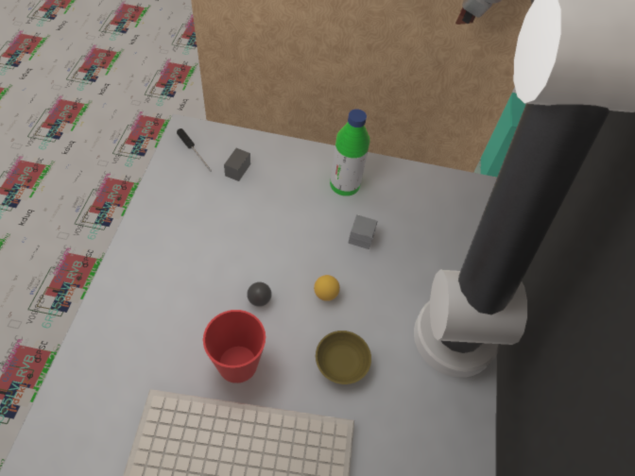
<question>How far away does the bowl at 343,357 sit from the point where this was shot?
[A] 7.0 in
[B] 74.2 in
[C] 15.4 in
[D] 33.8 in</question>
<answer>[D] 33.8 in</answer>
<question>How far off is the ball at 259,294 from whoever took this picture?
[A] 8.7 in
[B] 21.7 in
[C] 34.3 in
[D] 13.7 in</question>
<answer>[C] 34.3 in</answer>
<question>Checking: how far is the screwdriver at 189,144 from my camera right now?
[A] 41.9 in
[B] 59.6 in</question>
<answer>[A] 41.9 in</answer>
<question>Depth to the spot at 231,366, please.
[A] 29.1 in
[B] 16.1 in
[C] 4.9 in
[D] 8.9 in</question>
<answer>[A] 29.1 in</answer>
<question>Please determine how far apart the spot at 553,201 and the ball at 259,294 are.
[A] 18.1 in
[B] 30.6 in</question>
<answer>[A] 18.1 in</answer>
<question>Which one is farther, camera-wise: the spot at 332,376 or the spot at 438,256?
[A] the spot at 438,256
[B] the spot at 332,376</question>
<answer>[A] the spot at 438,256</answer>
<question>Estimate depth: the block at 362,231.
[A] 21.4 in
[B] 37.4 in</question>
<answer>[B] 37.4 in</answer>
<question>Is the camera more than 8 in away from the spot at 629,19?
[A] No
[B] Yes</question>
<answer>[B] Yes</answer>
